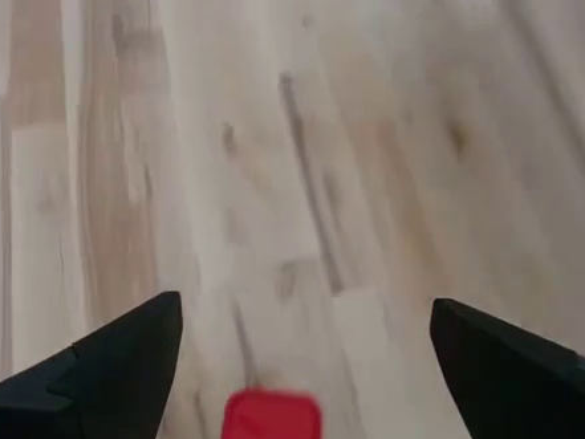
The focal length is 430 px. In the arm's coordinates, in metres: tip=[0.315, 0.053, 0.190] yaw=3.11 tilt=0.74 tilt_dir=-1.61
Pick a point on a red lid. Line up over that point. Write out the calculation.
Red lid: pixel (273, 422)
Where the gripper would land: (280, 375)
Error right in the image: about -0.007 m
Error up in the image: about -0.027 m
Image right, in the arm's axes = (cos(yaw), sin(yaw)) = (cos(3.11), sin(3.11)) = (-1.000, 0.032)
Image up, in the arm's axes = (-sin(yaw), cos(yaw)) = (-0.032, -1.000)
Move = error right * image right + error up * image up = -0.007 * (-1.000, 0.032) + (-0.027) * (-0.032, -1.000) = (0.008, 0.027) m
Target = tip + move = (0.315, 0.053) + (0.008, 0.027) = (0.323, 0.080) m
Length of the move = sqrt(0.008^2 + 0.027^2) = 0.028 m
Lined up before moving (within 0.02 m)? 0.028 >= 0.02, so no
